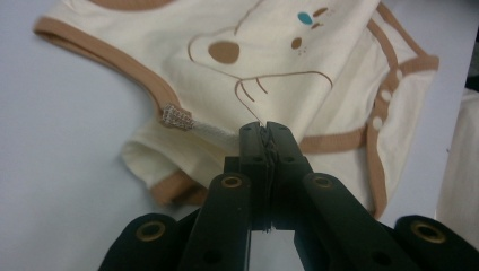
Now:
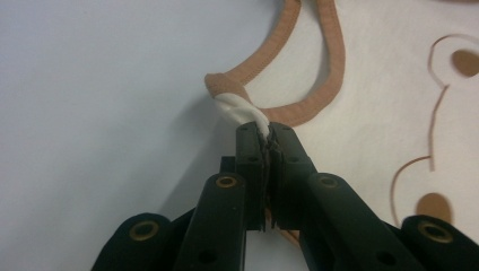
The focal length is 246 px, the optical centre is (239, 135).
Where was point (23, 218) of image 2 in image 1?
out of view
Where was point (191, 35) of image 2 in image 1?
out of view
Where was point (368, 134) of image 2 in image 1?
[214, 23]
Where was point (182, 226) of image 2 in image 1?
on the gripper
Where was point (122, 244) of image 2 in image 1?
on the gripper
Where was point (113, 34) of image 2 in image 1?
out of view
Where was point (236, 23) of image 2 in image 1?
out of view
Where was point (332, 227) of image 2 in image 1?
on the gripper
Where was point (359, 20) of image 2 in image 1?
out of view
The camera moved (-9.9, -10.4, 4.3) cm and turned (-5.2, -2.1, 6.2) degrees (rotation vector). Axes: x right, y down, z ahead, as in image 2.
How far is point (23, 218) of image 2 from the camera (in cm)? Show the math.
In image 1: out of view, so can't triangulate
Depth by eye ≈ 11.6 cm
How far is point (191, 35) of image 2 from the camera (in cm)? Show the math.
In image 1: out of view, so can't triangulate
Depth by eye ≈ 16.2 cm
